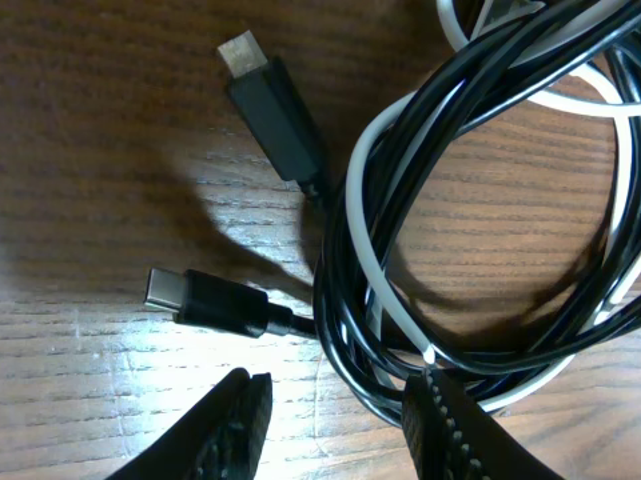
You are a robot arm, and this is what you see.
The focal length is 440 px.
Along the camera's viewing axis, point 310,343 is 11.4 cm out.
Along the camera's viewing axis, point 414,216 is 10.6 cm out.
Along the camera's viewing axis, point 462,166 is 10.3 cm out.
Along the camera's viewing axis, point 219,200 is 8.9 cm out.
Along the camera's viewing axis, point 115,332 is 9.6 cm out.
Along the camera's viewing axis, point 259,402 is 9.9 cm out.
